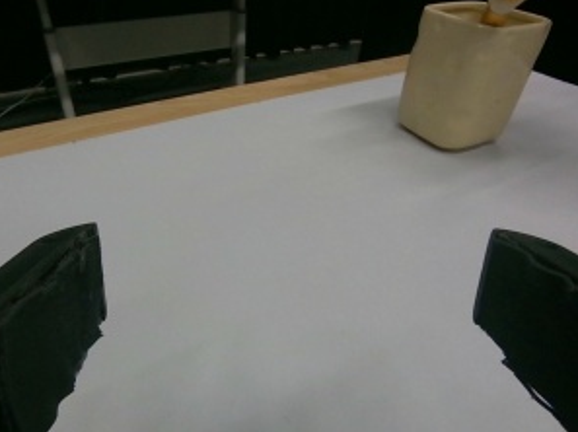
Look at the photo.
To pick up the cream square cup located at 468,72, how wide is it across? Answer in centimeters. 10.1 centimeters.
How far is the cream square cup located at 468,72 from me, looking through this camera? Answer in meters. 0.345 meters.
